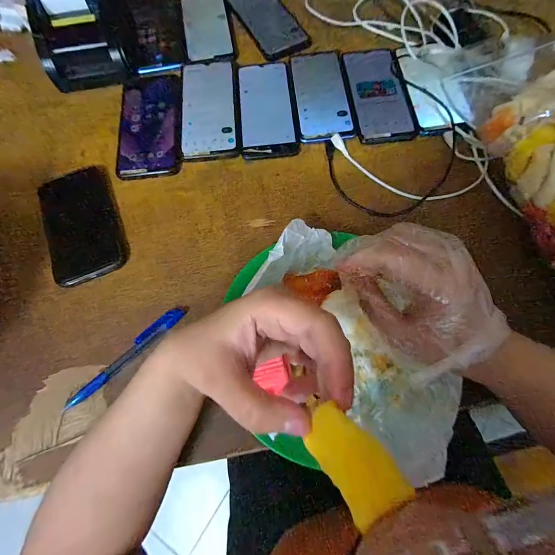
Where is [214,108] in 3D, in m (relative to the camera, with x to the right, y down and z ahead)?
(-0.085, -0.229, 0.399)

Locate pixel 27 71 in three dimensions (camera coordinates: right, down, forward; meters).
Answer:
(-0.376, -0.311, 0.443)

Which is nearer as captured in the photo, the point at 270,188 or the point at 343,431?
the point at 343,431

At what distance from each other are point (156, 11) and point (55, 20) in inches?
6.25

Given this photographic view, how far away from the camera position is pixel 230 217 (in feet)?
1.170

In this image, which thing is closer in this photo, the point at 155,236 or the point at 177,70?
the point at 155,236

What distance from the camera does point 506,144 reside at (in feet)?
1.018

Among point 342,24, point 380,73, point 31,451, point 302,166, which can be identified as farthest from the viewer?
point 342,24

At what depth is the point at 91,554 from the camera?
0.204 metres

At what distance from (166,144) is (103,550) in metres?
0.406

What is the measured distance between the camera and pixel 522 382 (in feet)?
1.005

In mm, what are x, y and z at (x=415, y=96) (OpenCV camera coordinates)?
(184, -242, 393)

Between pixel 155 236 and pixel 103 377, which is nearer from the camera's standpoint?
pixel 103 377

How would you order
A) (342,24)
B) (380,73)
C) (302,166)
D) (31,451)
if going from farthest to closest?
(342,24) → (380,73) → (302,166) → (31,451)

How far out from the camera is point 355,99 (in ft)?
1.308

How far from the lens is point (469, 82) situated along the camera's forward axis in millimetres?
394

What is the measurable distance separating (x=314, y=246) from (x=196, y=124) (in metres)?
0.239

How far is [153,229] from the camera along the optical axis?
35.1cm

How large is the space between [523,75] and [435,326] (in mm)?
434

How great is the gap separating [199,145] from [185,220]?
106mm

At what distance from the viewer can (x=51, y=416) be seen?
286 millimetres

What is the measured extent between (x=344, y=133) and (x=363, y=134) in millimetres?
25

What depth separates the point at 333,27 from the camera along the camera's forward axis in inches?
18.22
